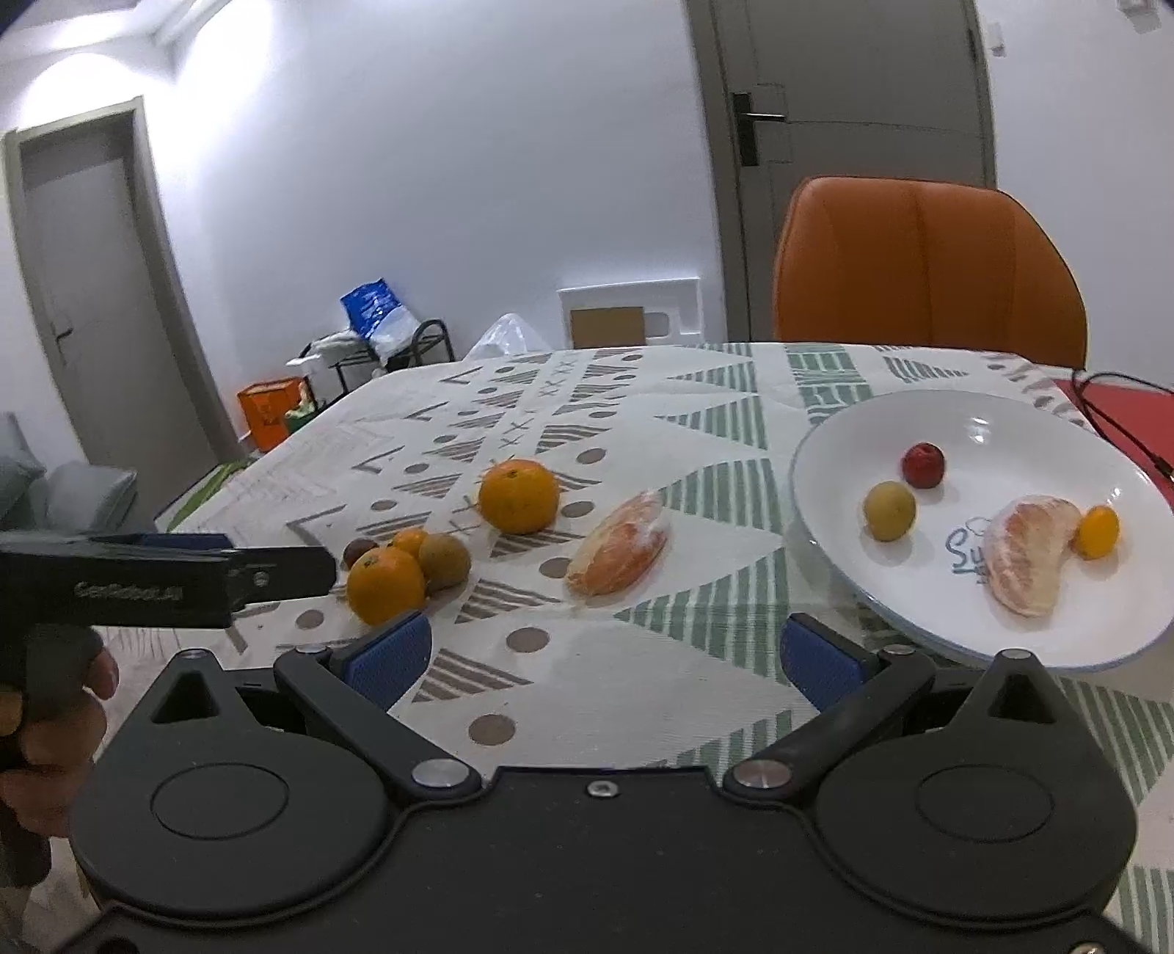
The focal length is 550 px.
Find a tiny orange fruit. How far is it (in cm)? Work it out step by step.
Location: (519, 492)
Edges: (478, 496), (558, 496)
Span in the image = 558 - 478 = 80 px
True span ≈ 4.2 cm
Depth = focal length * true span / span in the image = 550 * 4.2 / 80 = 28.9 cm
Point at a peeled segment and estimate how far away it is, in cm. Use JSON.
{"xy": [1025, 541], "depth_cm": 18.4}
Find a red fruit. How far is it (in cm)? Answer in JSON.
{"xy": [923, 465], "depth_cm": 25.0}
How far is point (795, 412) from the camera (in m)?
0.348
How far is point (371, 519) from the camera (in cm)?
31.3
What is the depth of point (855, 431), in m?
0.268
